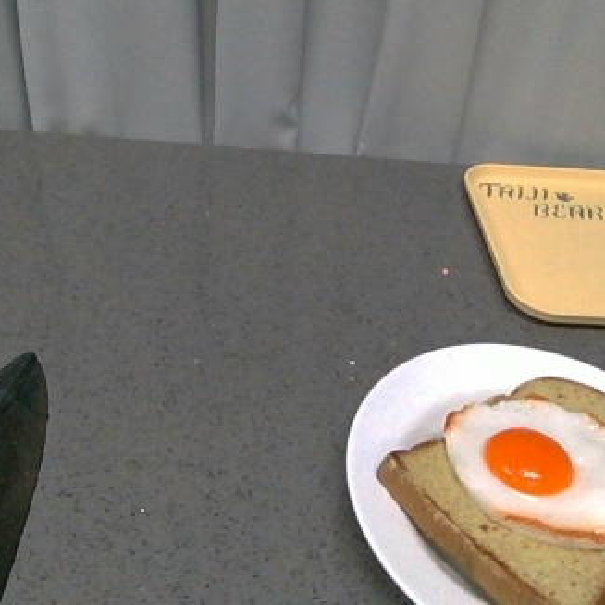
The side offset from the fingertips to the egg slice at (x=544, y=467) works out to 118mm right.
In the wrist view, the vertical jog that puts the tool tip in line with the egg slice at (x=544, y=467) is 206mm down.
The distance between the lens and the egg slice at (x=544, y=467) is 359mm.
